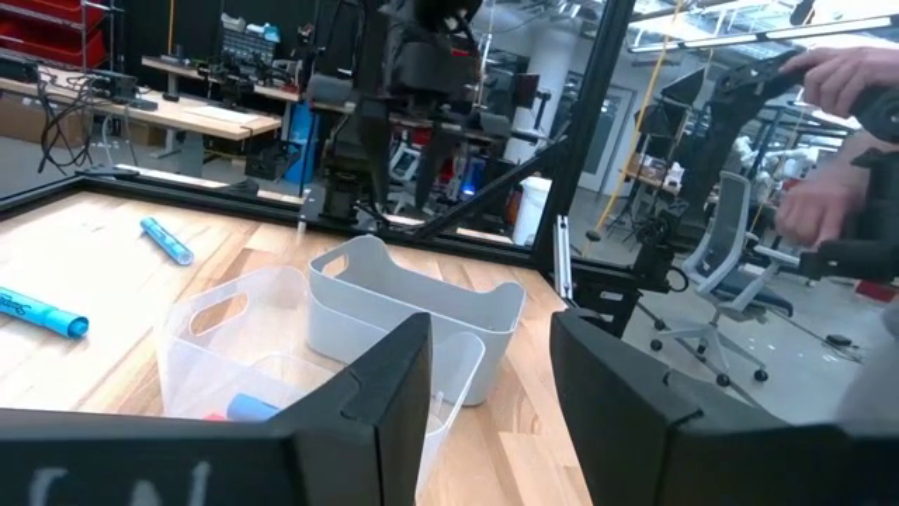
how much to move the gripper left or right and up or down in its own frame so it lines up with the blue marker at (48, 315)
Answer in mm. left by 335mm; down by 111mm
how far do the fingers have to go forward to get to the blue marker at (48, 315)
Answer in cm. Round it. approx. 22cm
